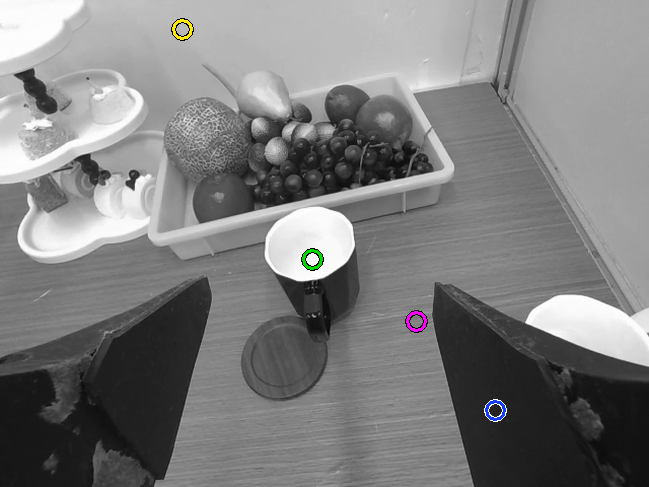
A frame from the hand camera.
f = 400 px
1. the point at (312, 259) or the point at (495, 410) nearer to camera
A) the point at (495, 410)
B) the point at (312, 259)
A
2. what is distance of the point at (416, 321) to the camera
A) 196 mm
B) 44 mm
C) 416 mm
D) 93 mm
C
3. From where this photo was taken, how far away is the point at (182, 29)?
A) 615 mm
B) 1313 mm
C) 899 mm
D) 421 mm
A
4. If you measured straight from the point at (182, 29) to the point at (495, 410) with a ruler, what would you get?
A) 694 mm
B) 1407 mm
A
